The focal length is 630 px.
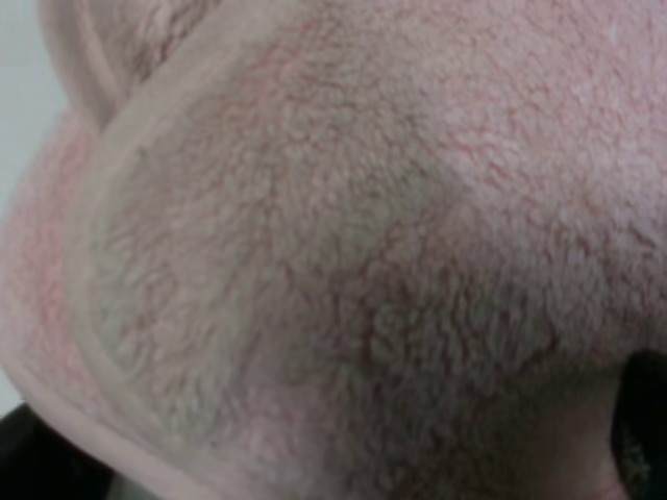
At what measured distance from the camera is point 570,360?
3.92 inches

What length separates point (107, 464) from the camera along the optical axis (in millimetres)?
91

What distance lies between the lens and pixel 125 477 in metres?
0.10

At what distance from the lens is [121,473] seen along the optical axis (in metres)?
0.09

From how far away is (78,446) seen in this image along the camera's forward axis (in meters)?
0.09

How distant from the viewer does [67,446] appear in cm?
9.1

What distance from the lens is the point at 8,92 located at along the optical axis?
0.392 ft

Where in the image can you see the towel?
(354, 240)

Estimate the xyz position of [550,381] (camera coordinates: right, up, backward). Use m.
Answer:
(0.033, -0.020, -0.099)

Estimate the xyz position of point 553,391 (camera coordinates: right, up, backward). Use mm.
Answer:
(33, -21, -99)

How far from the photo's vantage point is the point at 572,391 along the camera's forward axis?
0.329ft
